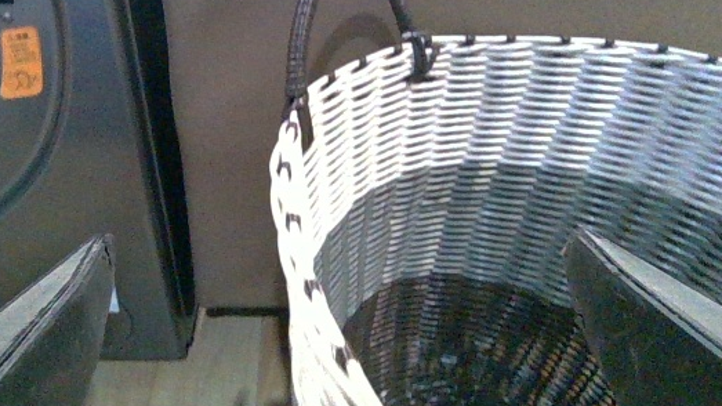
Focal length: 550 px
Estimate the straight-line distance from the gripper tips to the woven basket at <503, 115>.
~30.1 centimeters
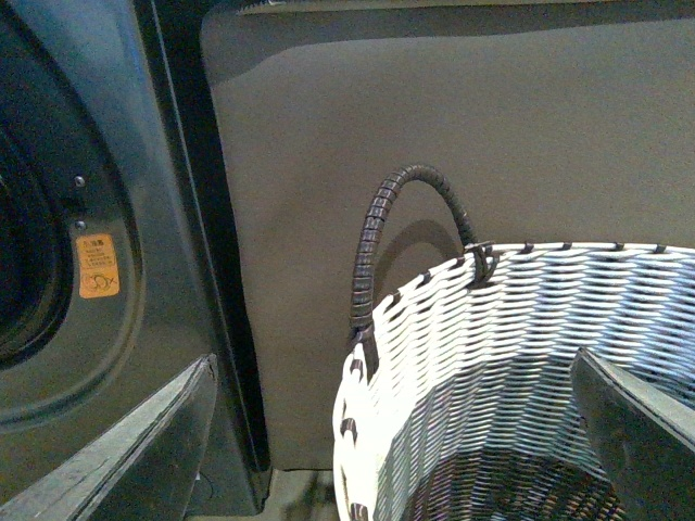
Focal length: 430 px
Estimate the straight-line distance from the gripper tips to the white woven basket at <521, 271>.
~28.6 centimeters
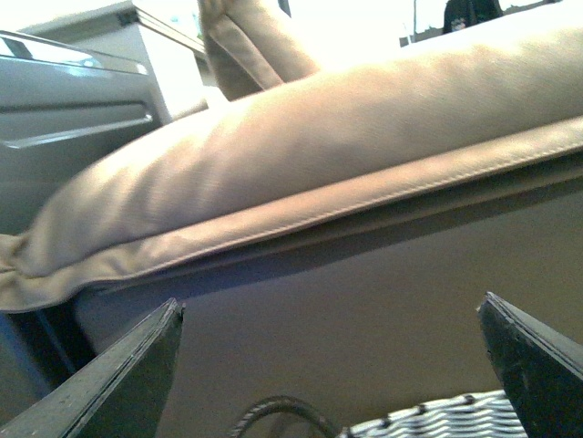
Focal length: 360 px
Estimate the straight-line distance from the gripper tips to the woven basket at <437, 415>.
~30.0 centimeters
